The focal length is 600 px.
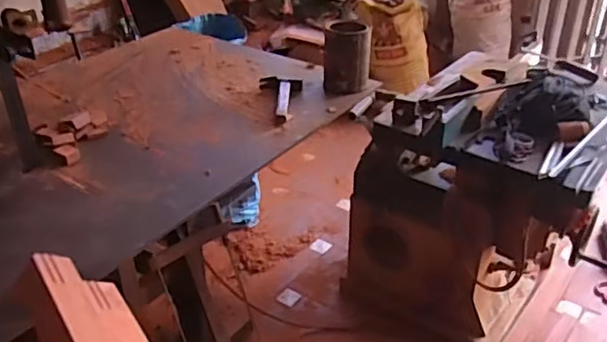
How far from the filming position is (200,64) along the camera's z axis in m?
1.797

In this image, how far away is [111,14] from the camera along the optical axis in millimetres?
2731

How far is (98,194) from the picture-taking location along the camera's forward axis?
1.218m

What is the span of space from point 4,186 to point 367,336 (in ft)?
4.186

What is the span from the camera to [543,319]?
6.613ft

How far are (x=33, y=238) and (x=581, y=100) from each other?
127.7 centimetres

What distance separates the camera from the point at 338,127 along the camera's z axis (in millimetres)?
2950

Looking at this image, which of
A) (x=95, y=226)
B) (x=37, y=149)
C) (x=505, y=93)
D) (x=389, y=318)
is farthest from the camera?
(x=389, y=318)

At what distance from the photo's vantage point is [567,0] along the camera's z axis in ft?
8.588

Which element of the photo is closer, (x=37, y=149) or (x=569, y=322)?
(x=37, y=149)

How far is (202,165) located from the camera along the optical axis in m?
1.302

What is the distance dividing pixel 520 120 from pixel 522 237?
311mm

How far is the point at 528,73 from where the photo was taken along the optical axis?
63.44 inches

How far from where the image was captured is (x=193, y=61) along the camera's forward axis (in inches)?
72.11

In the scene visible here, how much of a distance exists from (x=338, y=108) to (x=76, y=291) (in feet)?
3.046

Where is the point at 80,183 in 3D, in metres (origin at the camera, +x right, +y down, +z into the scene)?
(-0.467, 0.026, 1.251)

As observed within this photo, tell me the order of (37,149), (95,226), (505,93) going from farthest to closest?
(505,93) → (37,149) → (95,226)

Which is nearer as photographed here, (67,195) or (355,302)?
(67,195)

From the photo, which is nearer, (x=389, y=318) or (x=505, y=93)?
(x=505, y=93)

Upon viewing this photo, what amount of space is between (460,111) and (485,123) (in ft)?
0.349

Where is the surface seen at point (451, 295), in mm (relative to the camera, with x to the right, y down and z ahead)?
(461, 388, 1861)

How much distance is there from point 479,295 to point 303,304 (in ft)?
1.906

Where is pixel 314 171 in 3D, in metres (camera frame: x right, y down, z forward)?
(0.047, 0.002, 2.564)
